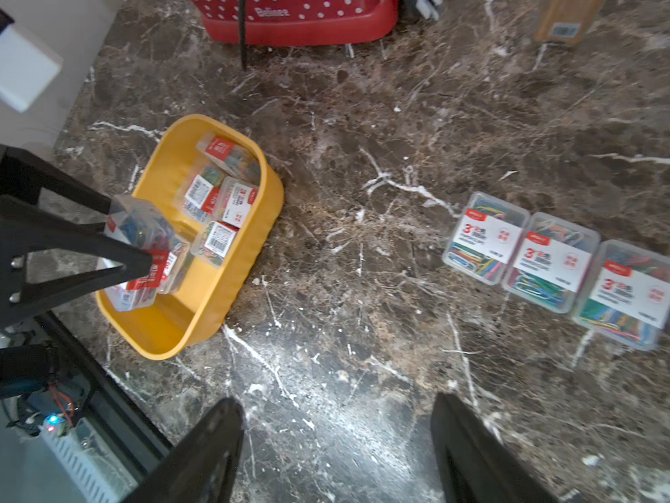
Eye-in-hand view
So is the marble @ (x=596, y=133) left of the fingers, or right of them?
right

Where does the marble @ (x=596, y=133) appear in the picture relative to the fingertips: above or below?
above

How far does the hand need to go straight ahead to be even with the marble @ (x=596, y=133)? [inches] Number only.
8.6

